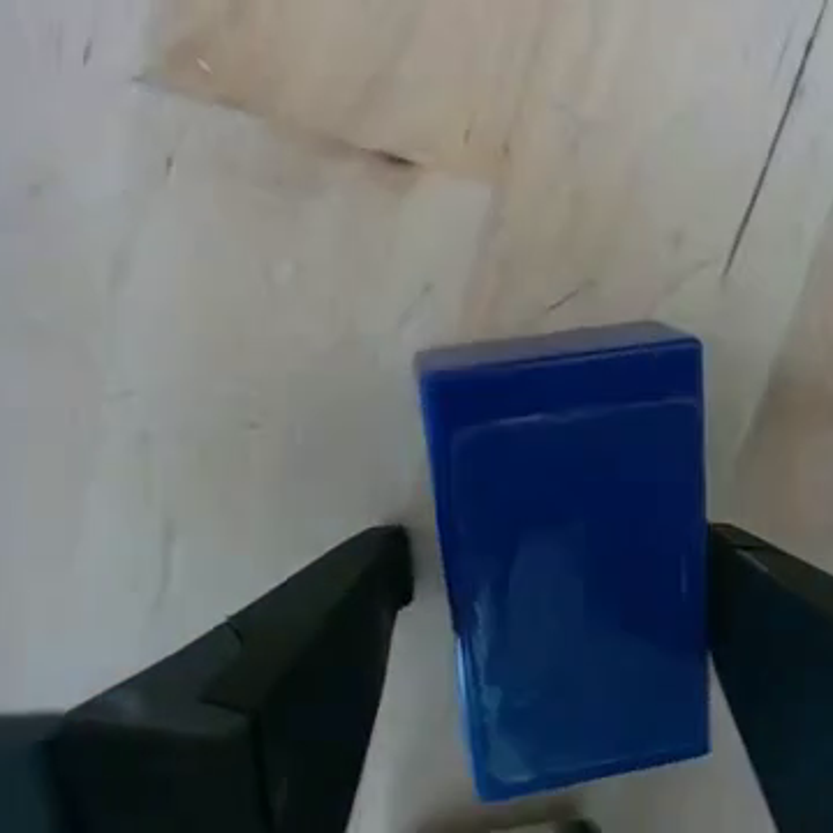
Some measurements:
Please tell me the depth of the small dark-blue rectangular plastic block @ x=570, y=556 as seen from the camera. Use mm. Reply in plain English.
Estimated at 85 mm.
